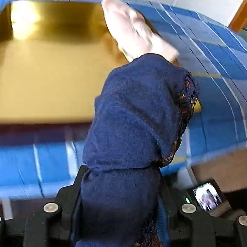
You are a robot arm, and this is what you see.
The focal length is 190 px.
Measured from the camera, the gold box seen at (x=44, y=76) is 27.0 cm away.
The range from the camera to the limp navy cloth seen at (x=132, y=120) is 9.6 cm.
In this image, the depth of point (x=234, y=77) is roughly 43.4 cm.
